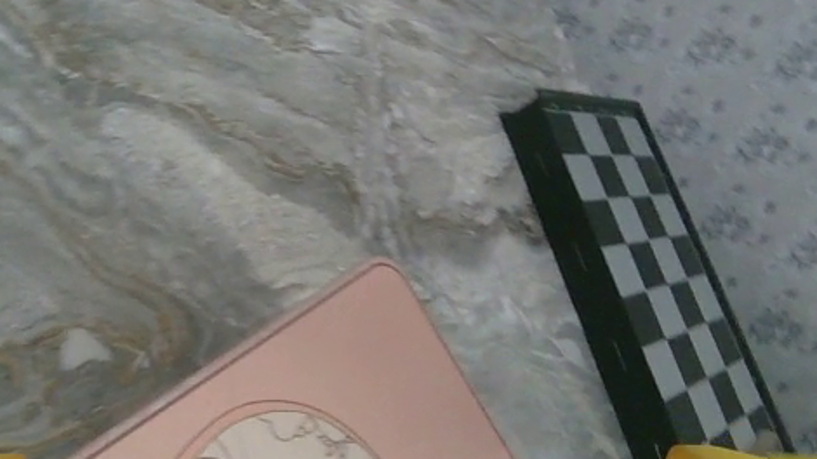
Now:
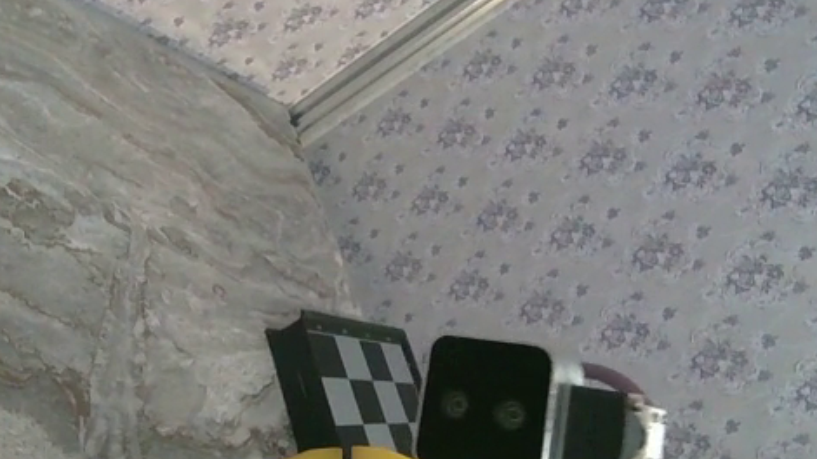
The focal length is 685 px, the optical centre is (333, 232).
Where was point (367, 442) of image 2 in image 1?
[614, 218]
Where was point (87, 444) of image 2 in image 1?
[363, 228]
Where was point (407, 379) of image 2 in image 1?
[646, 152]
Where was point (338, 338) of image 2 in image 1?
[573, 114]
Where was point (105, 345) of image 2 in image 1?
[361, 139]
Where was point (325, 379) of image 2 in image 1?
[567, 156]
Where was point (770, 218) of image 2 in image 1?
out of view
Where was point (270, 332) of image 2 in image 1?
[504, 116]
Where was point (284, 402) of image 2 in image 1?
[524, 182]
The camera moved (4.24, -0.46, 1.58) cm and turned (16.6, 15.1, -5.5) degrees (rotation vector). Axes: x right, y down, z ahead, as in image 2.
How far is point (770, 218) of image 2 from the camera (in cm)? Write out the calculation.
Same point in image 1: out of view, so can't triangulate
Estimated depth ~ 63.1 cm
